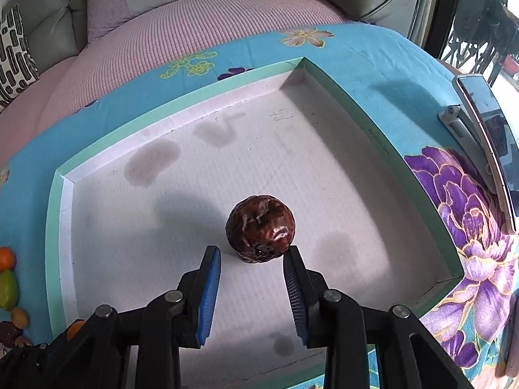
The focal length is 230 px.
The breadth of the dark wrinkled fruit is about 4.1 centimetres.
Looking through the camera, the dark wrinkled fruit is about 12.5 centimetres away.
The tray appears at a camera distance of 17.4 centimetres.
